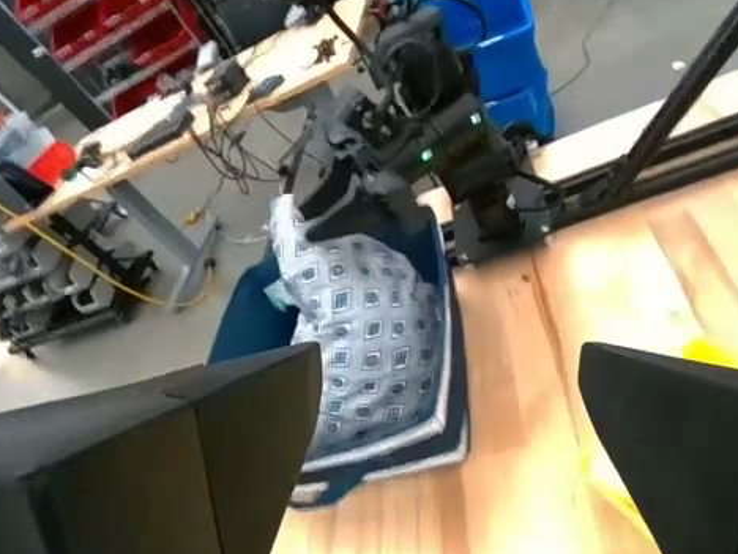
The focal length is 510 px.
Q1. What is the distance between the camera and the point at (424, 363)? A rough figure will do. Reply in plain English.
A1. The point at (424, 363) sits about 496 millimeters away.

Q2. Distance of the point at (14, 194) from the lens? A rough figure will do. Reply in plain English.
A2. About 2196 millimeters from the camera.

Q3. Depth estimate for the point at (330, 46), please. A rough figure will do. Reply in plain English.
A3. Depth: 1754 millimeters.

Q4. Work out how far the point at (688, 524) is from the camera's viewpoint. A rough figure will do. Reply in plain English.
A4. Looks like 66 millimeters.

Q5. camera to the point at (707, 217) distance pls
A rough figure will do. Reply in plain English.
A5. Maybe 524 millimeters.

Q6. What's the distance to the point at (726, 460) from the camera position? A rough figure will do. Reply in plain English.
A6. It's about 58 millimeters away.

